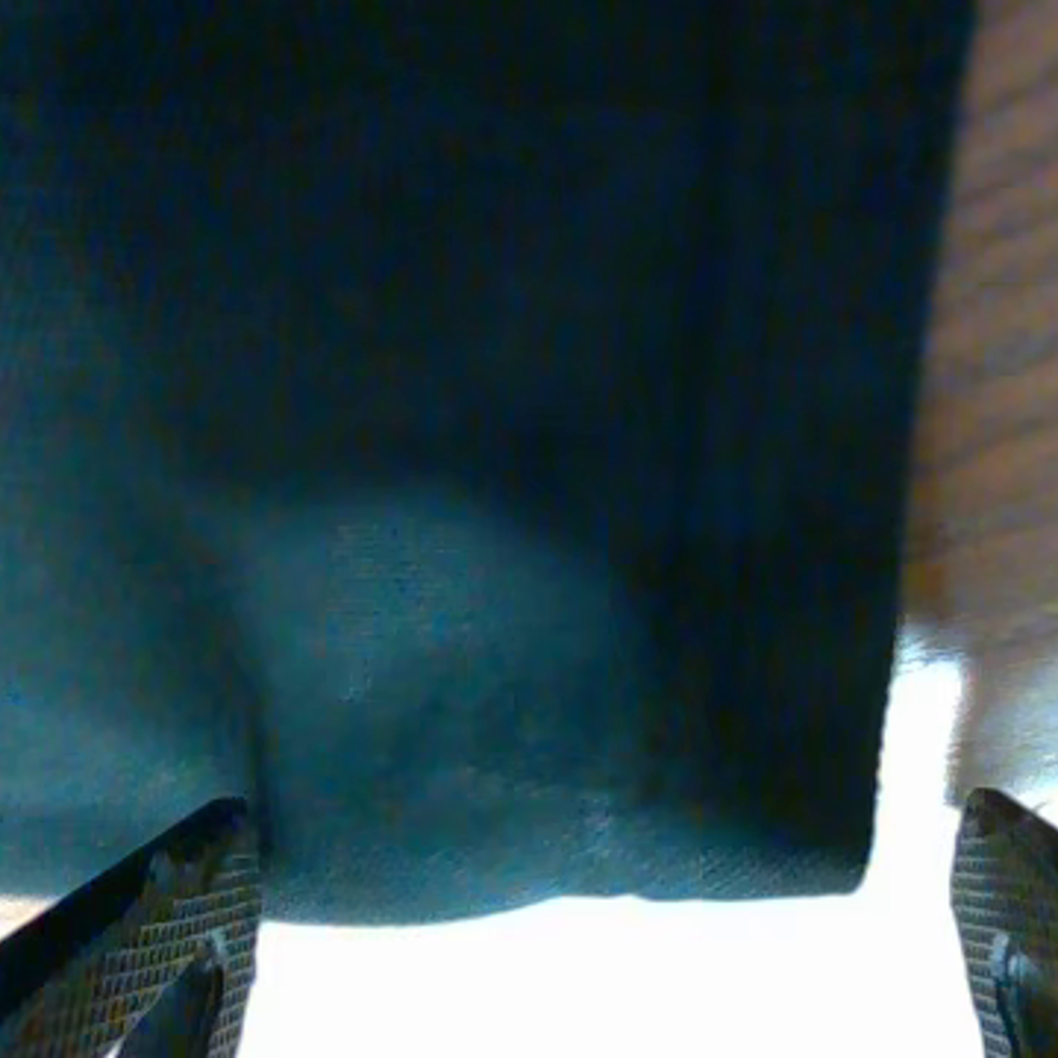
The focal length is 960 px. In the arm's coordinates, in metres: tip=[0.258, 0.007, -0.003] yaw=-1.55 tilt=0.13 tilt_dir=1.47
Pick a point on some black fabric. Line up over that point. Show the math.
Black fabric: at (304, 445)
Going straight down, the gripper lands at: (611, 799)
Error right in the picture: about -0.029 m
Error up in the picture: about 0.041 m
Picture right, in the arm's axes = (cos(yaw), sin(yaw)) = (cos(-1.55), sin(-1.55)) = (0.021, -1.000)
Picture up, in the arm's axes = (-sin(yaw), cos(yaw)) = (1.000, 0.021)
Move = error right * picture right + error up * picture up = -0.029 * (0.021, -1.000) + 0.041 * (1.000, 0.021) = (0.040, 0.030) m
Target = tip + move = (0.258, 0.007) + (0.040, 0.030) = (0.298, 0.037) m
Distance to move = sqrt(0.040^2 + 0.030^2) = 0.050 m
Already lined up (within 0.02 m)? 0.050 >= 0.02, so no
